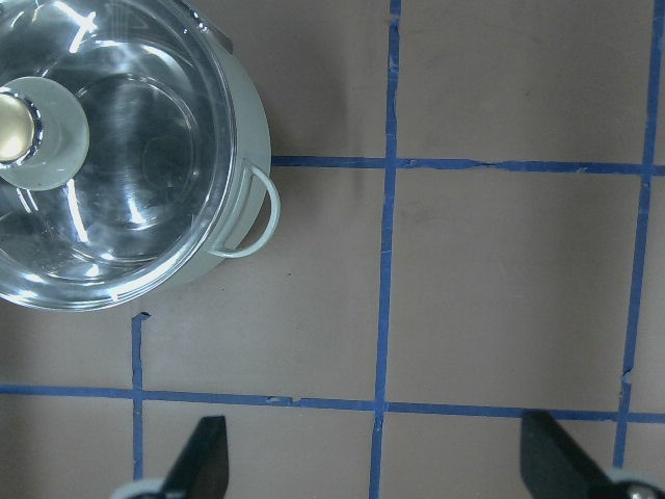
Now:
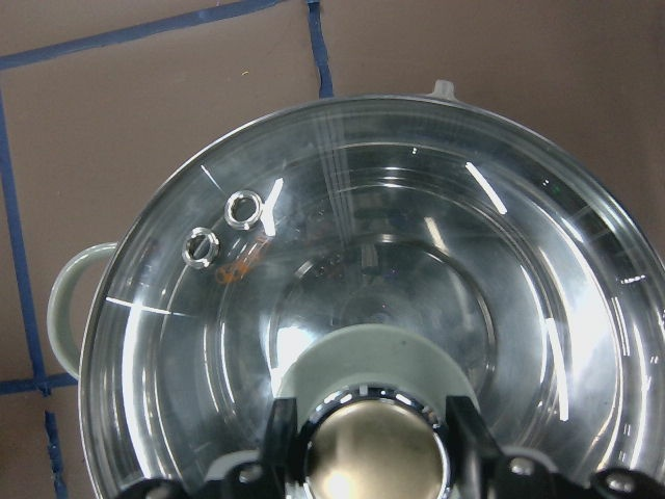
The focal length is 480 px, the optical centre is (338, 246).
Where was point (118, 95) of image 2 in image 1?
out of view
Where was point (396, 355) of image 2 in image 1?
[42, 94]
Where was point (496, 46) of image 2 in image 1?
out of view
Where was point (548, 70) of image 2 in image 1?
out of view
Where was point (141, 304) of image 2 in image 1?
out of view
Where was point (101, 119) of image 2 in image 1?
out of view
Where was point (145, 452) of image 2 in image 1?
out of view
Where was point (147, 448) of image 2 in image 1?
out of view
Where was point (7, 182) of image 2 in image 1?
out of view
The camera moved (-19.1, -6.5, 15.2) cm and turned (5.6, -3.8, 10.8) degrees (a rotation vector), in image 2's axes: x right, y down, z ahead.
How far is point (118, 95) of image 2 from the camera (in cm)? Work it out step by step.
Match in image 1: out of view, so can't triangulate
Estimated depth ≈ 34.4 cm
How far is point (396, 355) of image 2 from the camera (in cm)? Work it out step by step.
Match in image 1: (42, 94)
Lens distortion: small
Without the rotation = (42, 94) rotated by (-5.6, 3.8, -10.8) degrees = (72, 200)
Disparity in x = 72 − 396 = -324 px
Pixels from centre = 72 − 338 = -266 px
Depth = (focal length × move right − pixels from centre × move ahead) ÷ disparity = (480 × (-19.1) − (-266) × 15.2) ÷ (-324) = (-9168 − (-4043.2)) ÷ (-324) = -5124.8 ÷ (-324) = 15.8 cm
